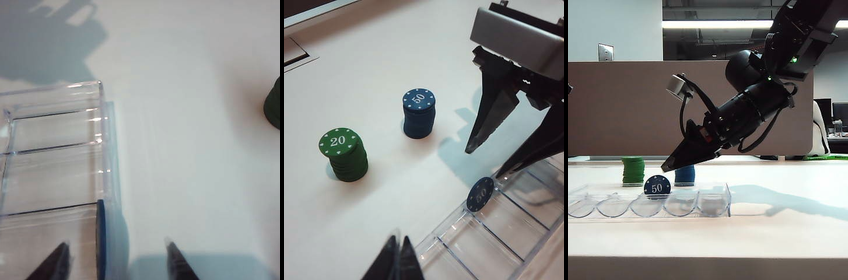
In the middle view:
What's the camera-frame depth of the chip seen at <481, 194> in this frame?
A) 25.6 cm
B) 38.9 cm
A
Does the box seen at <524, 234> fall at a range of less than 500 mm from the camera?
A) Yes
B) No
A
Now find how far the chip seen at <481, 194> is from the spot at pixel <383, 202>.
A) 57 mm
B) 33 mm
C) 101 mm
C
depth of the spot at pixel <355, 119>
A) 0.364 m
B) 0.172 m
A
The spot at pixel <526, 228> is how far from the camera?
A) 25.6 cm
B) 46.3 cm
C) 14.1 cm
A
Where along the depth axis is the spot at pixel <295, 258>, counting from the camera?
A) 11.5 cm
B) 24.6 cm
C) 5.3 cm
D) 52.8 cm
B
